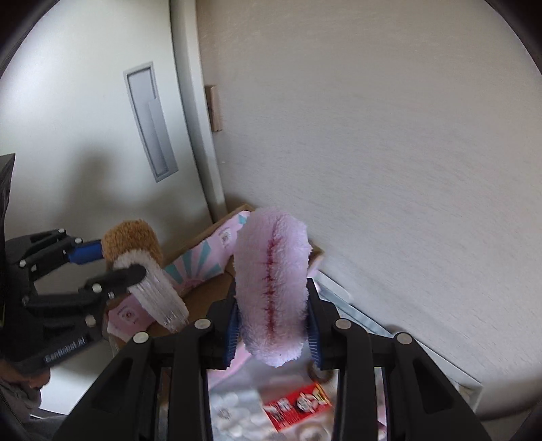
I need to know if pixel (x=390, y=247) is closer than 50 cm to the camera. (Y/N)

Y.

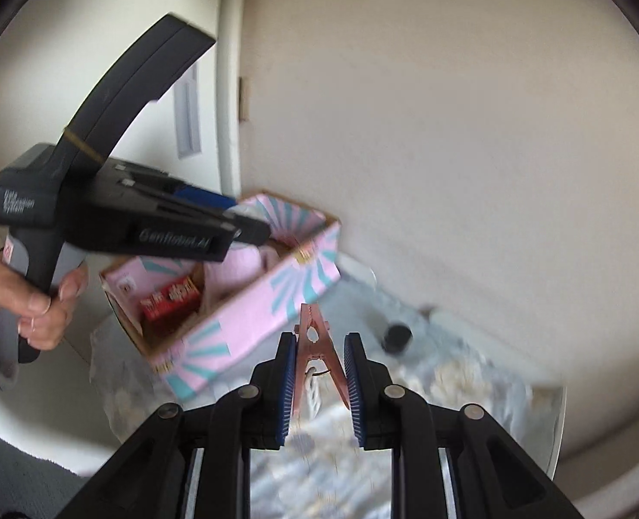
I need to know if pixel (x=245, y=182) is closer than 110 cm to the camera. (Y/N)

Y.

